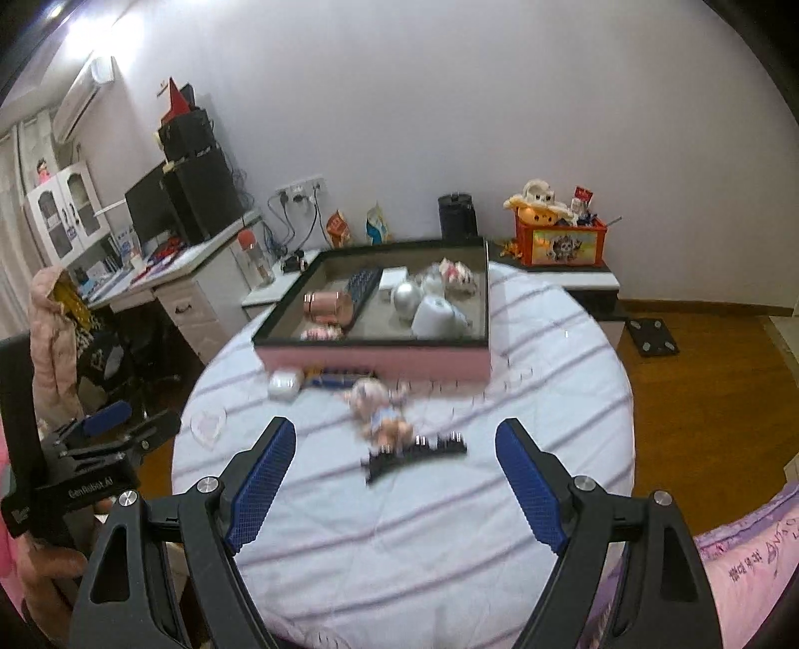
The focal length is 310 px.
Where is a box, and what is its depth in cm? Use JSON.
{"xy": [384, 345], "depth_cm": 30.6}
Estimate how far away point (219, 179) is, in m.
1.04
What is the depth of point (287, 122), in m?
0.99
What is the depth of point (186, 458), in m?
0.30
